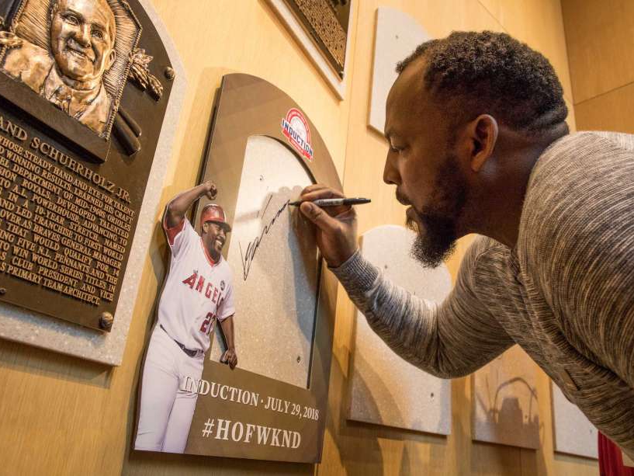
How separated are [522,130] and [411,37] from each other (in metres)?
0.95

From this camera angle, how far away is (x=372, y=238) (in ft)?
3.99

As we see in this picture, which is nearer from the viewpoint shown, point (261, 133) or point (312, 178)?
point (261, 133)

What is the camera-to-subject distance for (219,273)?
77 cm

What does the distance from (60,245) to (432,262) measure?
69 cm

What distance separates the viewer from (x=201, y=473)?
0.72m

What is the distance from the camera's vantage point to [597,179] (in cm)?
49

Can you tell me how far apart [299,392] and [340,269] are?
27 centimetres

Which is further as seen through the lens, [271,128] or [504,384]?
[504,384]

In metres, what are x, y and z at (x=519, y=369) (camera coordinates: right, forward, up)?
(0.69, 1.62, -0.45)

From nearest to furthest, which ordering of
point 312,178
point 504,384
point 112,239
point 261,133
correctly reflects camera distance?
point 112,239, point 261,133, point 312,178, point 504,384

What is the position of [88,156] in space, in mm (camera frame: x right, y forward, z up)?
(-284, 596, 101)

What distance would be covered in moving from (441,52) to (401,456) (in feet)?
2.99

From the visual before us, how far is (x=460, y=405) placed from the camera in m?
1.37

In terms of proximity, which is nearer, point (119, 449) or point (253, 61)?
point (119, 449)

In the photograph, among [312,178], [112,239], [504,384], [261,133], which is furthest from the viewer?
[504,384]

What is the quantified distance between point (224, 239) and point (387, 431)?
0.66m

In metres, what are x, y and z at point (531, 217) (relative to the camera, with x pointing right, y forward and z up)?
(0.26, 0.56, 0.03)

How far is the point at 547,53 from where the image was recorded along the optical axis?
2580 mm

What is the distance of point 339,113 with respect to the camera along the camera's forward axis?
1.28m

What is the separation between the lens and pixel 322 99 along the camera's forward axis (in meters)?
1.20

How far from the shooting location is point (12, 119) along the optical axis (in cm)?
52

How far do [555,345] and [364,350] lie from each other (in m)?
0.52
